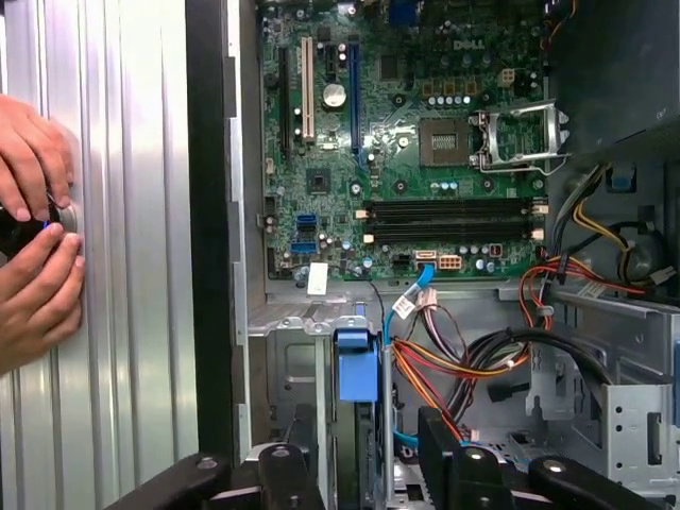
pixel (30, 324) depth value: 0.37 metres.
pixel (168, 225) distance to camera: 0.39 metres.
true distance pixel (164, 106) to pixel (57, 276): 0.18 metres.
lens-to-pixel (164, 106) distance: 0.39 metres.
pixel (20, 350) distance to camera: 0.38 metres.
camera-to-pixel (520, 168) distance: 0.36 metres.
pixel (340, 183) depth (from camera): 0.37 metres.
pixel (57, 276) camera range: 0.37 metres.
